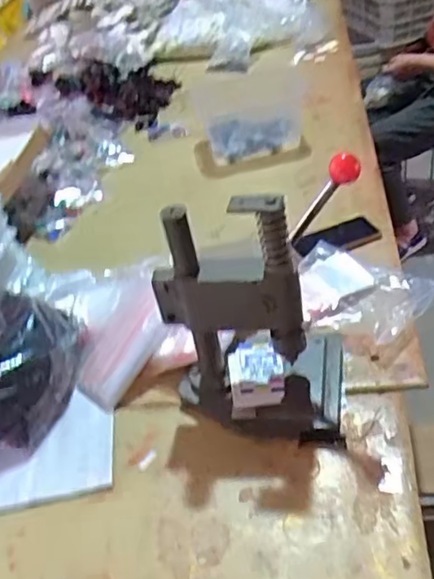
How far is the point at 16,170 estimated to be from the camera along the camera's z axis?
1294 millimetres

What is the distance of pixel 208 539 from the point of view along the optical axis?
691 mm

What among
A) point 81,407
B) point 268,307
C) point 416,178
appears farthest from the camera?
point 416,178

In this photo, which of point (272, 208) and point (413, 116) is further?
point (413, 116)

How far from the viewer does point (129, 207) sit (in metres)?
1.427

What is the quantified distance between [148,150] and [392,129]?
3.090 ft

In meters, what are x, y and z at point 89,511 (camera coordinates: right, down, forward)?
(-0.157, 0.280, 0.757)

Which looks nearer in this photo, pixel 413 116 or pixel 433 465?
pixel 433 465

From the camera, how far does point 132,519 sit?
2.406 feet

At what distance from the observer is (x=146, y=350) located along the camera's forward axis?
90.6 centimetres

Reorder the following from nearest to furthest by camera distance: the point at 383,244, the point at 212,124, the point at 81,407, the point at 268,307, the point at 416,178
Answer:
1. the point at 268,307
2. the point at 81,407
3. the point at 383,244
4. the point at 212,124
5. the point at 416,178

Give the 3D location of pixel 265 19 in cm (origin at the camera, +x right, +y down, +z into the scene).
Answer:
(16.6, -85.9, 204.8)

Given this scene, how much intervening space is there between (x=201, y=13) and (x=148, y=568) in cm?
194.4

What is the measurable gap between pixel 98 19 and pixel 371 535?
2385mm

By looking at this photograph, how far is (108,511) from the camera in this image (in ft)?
2.457

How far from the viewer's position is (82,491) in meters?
0.778

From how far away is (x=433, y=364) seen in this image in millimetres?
2199

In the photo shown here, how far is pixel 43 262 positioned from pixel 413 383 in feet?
2.817

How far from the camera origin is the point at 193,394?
2.773 ft

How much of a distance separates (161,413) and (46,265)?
2.024 ft

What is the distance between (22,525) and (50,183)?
0.904 meters

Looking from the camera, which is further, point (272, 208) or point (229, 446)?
point (229, 446)

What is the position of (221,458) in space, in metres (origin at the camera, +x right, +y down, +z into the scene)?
(0.007, 0.224, 0.789)
